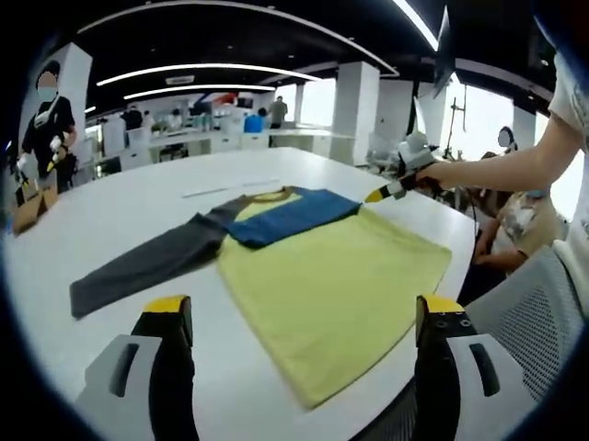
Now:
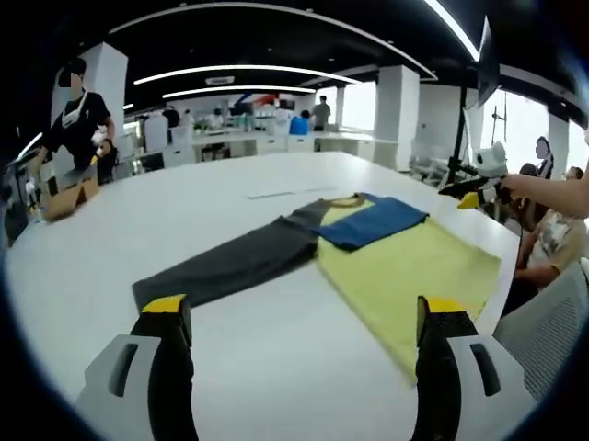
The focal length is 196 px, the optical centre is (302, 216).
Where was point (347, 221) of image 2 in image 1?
[263, 217]
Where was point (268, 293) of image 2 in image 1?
[165, 292]
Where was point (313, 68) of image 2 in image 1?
[273, 66]
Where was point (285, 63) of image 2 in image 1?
[245, 61]
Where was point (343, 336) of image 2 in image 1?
[227, 342]
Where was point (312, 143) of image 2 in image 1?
[267, 141]
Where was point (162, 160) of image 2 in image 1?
[119, 164]
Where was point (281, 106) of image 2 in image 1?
[239, 104]
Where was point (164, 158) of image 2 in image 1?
[121, 162]
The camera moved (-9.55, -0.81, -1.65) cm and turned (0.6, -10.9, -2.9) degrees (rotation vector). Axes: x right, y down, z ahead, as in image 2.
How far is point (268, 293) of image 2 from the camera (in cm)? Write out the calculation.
Match in image 1: (165, 292)
Lens distortion: too large to triangulate
Estimated depth: about 23.4 cm
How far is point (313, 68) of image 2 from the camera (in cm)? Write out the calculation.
Match in image 1: (273, 66)
Lens distortion: too large to triangulate
Estimated depth: about 438.8 cm
